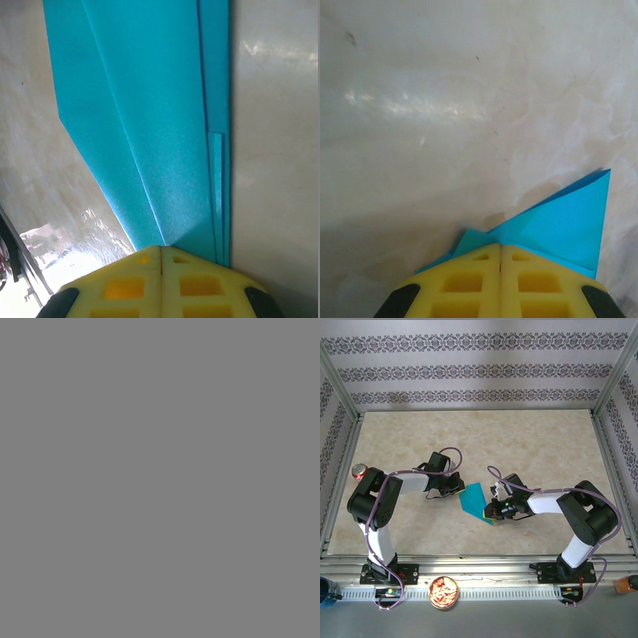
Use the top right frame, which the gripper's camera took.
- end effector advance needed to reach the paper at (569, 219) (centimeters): 2.7
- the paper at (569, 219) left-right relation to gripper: right
